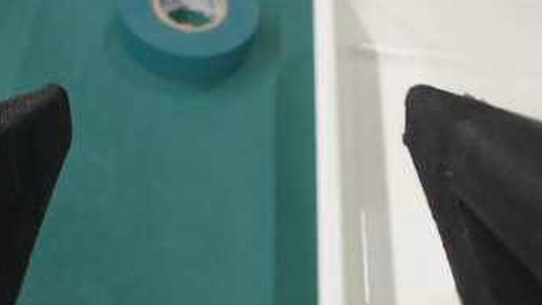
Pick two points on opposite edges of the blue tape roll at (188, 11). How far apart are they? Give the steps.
Physical size ≈ 6.9 cm
Opposite edges: (120, 20), (259, 20)
Size in pixels = 259 - 120 = 139 px
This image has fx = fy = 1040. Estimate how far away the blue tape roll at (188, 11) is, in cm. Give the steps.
Distance from the camera = focal length * physical size / size in pixels = 1040 * 6.9 / 139 = 51.6 cm
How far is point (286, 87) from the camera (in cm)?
50.8
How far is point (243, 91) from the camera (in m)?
0.50
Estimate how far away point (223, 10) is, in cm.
51.6
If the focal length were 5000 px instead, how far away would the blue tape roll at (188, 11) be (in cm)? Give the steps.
Distance from the camera = focal length * physical size / size in pixels = 5000 * 6.9 / 139 = 248.2 cm
